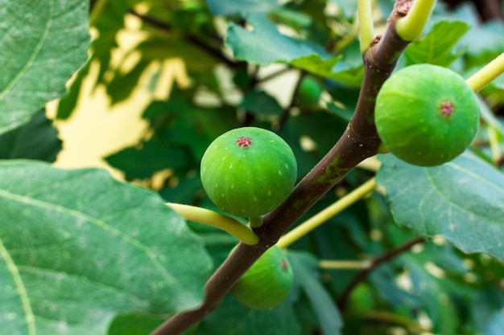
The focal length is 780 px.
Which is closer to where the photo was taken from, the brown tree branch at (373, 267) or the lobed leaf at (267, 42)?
the lobed leaf
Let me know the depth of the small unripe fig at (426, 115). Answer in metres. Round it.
0.24 m
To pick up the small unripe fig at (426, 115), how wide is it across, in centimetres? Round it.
3 cm
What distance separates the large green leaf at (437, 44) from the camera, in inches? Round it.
15 in
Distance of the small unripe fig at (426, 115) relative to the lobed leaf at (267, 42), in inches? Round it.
6 in
